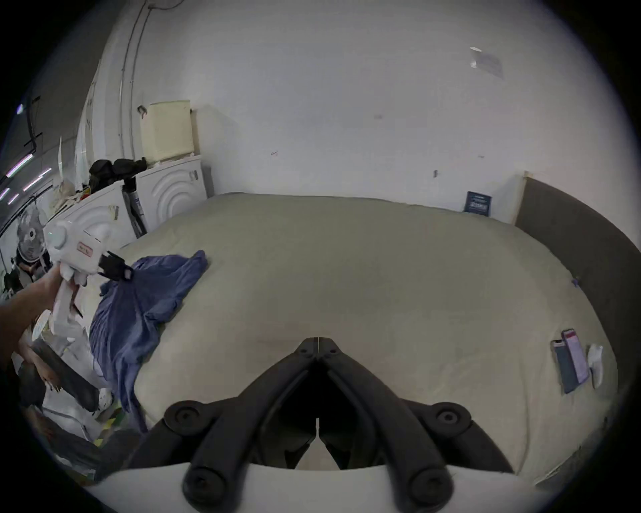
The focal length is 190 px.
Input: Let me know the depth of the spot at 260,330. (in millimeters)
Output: 310 millimeters
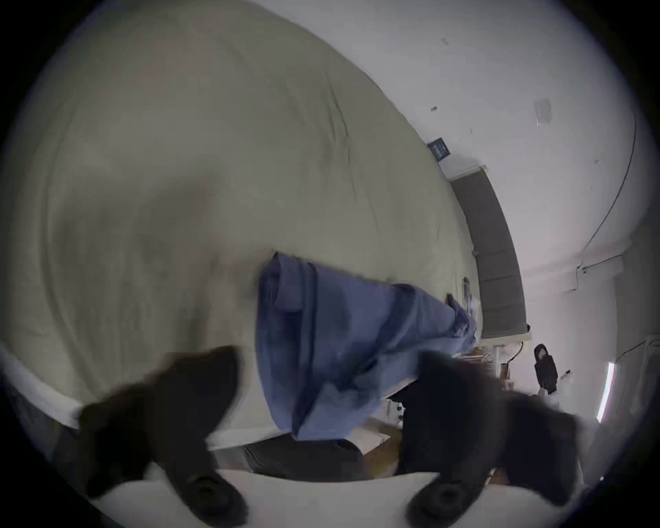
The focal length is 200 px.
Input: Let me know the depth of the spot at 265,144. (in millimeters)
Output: 154 millimeters
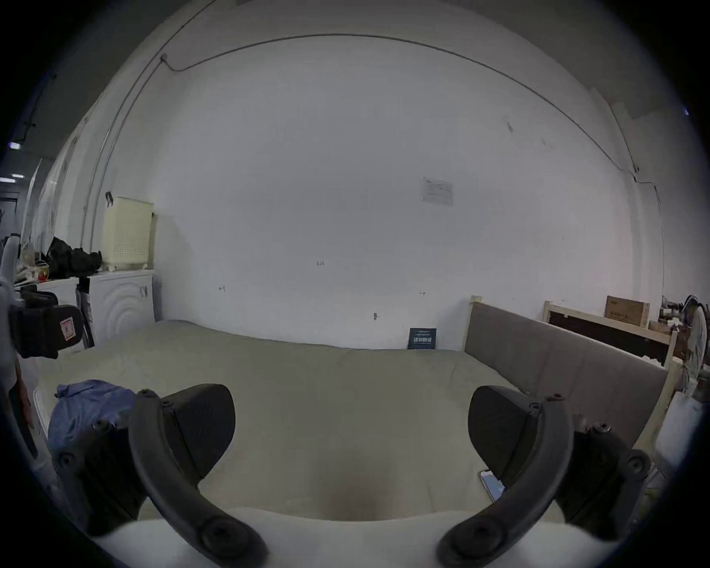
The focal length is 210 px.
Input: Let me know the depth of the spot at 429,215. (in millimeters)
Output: 1183 millimeters
